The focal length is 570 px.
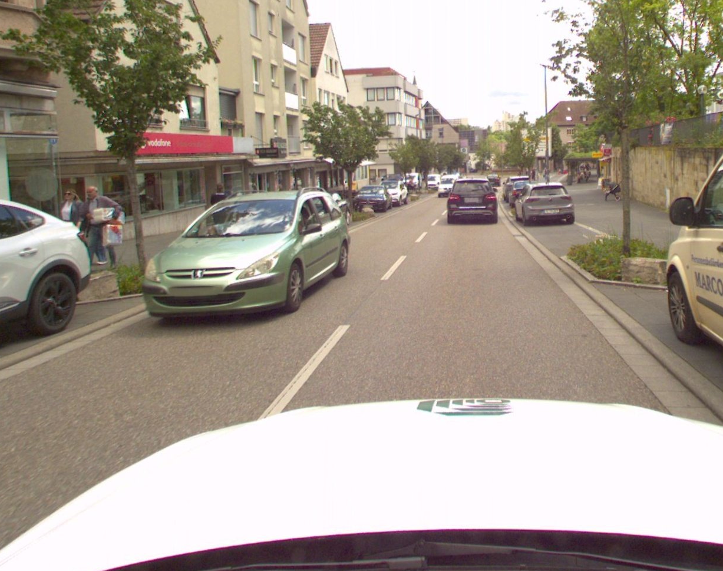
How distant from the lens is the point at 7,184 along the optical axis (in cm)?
1289

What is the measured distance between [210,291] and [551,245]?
8314 millimetres

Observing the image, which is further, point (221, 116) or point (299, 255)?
point (221, 116)

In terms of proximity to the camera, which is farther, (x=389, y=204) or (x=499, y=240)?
(x=389, y=204)

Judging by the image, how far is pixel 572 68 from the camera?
30.0 feet

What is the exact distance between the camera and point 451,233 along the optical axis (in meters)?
17.3

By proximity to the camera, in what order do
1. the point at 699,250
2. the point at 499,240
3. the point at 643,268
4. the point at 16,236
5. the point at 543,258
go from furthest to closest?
the point at 499,240 > the point at 543,258 > the point at 643,268 > the point at 16,236 > the point at 699,250

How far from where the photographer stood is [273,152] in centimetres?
2781

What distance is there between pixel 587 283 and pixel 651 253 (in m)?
2.03

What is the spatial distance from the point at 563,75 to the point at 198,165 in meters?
17.2

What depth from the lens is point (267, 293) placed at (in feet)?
24.1

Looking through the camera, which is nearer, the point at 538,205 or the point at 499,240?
the point at 499,240

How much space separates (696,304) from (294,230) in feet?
16.8

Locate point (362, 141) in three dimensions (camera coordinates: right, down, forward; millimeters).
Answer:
(140, -6339, 25252)

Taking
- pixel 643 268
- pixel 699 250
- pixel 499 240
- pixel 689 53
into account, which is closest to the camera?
pixel 699 250

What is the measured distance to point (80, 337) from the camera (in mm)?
7148

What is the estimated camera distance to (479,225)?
19.9 m

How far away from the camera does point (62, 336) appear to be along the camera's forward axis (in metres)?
7.06

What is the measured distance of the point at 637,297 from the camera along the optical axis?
22.5 ft

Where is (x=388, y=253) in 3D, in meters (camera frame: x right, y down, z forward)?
(0.68, -0.73, 12.91)

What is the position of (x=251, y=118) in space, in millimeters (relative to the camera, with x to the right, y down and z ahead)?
(-5138, -7936, 27793)

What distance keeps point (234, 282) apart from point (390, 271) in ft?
11.7

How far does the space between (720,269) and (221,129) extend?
78.4 feet
